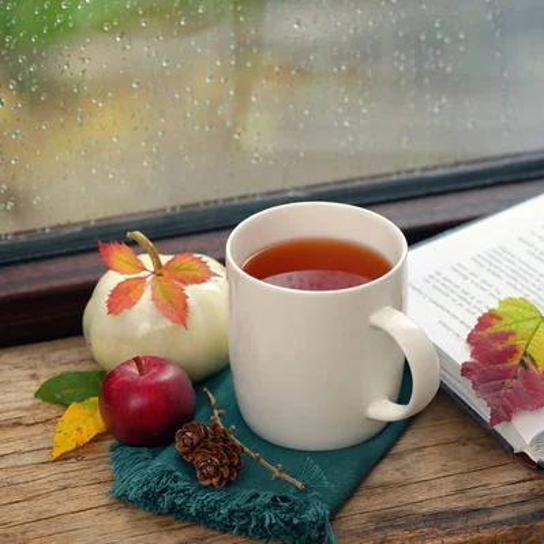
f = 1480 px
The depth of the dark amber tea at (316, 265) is 28 inches.
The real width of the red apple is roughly 2 inches.
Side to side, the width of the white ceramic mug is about 3 inches.
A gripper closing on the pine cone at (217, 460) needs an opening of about 1 inch.
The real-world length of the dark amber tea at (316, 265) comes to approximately 3 inches.
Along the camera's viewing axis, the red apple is 28 inches out.
